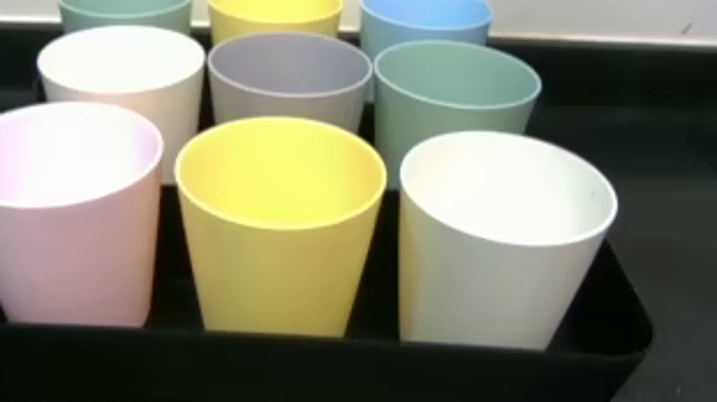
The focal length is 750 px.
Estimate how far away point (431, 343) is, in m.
0.264
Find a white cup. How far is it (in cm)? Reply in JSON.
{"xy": [509, 206], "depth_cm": 29.7}
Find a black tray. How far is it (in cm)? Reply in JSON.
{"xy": [169, 361], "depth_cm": 27.4}
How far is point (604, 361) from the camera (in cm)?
26.5
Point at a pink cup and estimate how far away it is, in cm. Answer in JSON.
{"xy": [52, 165], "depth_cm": 30.1}
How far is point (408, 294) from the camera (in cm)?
28.0
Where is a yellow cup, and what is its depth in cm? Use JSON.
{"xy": [283, 176], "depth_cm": 30.2}
